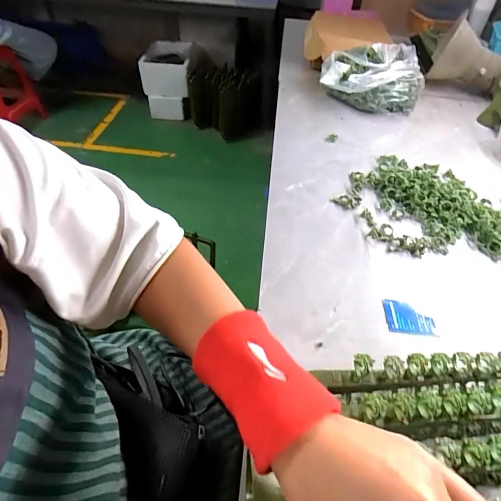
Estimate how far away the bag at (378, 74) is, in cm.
94.8
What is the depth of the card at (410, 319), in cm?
45.5
